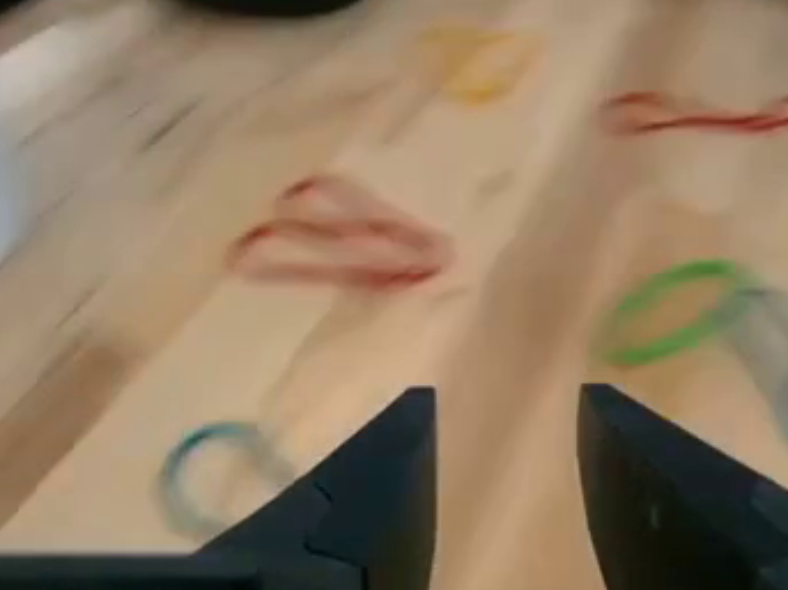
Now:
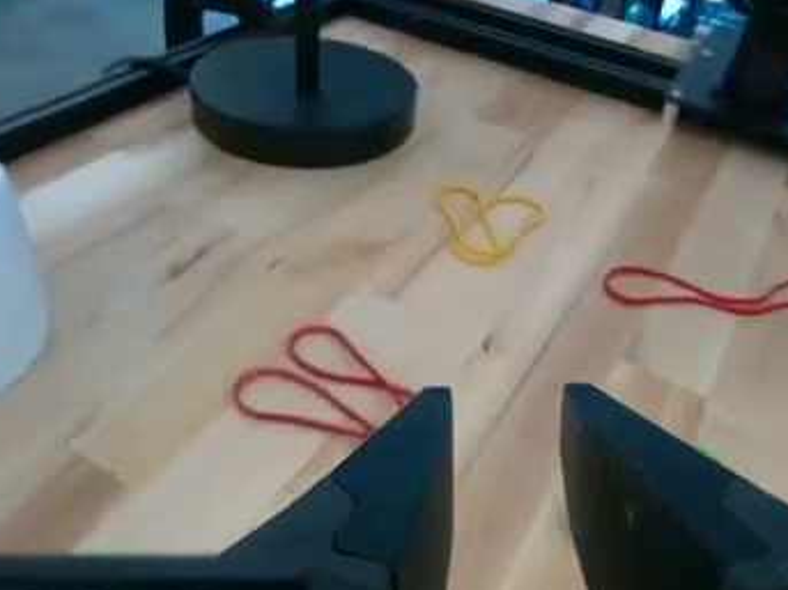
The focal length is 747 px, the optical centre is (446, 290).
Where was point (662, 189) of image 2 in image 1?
[650, 16]
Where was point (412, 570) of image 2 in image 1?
on the gripper
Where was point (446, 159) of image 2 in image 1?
[424, 1]
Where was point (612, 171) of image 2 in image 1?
[598, 0]
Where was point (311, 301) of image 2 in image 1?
[304, 155]
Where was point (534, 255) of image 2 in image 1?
[529, 92]
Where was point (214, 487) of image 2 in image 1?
[232, 348]
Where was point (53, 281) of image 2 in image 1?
[19, 160]
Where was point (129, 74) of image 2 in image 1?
out of view
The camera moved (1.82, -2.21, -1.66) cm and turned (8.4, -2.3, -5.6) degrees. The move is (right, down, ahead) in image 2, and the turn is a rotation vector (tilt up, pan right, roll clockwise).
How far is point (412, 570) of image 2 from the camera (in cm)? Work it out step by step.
Match in image 1: it moves with the camera, so can't triangulate
Depth by eye ≈ 6.1 cm
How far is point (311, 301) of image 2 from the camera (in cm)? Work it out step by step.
Match in image 1: (304, 155)
Lens distortion: small
Corrected for the turn = (304, 155) rotated by (-8.4, 2.3, 5.6) degrees = (345, 255)
Parallax in y = 255 - 301 = -46 px
Pixels from centre = 255 - 290 = -35 px
Depth = (focal length × move down - pixels from centre × move ahead) / parallax = (747 × (-2.21) - (-35) × (-1.66)) / (-46) = (-1650.87 - 58.1) / (-46) = -1708.97 / (-46) = 37.2 cm
